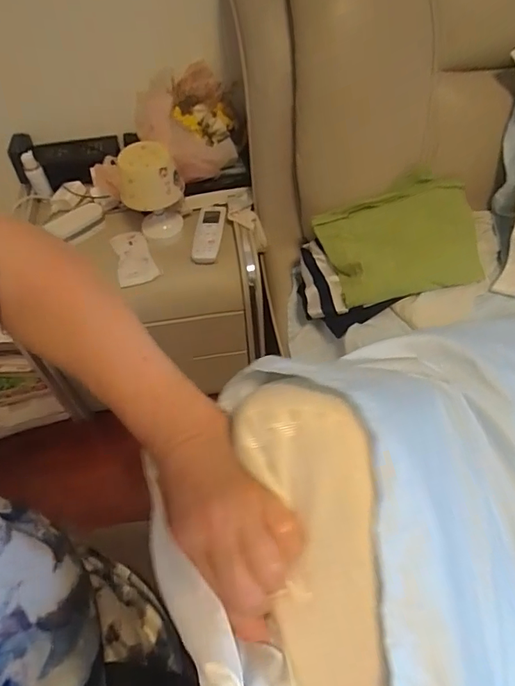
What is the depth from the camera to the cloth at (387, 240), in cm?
79.2
